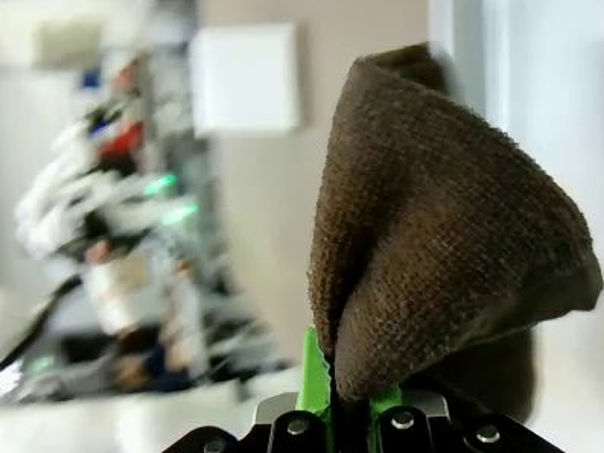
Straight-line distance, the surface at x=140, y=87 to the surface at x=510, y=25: 8 feet.
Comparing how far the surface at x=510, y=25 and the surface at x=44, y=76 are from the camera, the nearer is the surface at x=510, y=25.
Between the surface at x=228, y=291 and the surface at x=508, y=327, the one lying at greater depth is the surface at x=228, y=291.
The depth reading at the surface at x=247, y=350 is 8 feet.
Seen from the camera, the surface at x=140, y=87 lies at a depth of 8 feet.
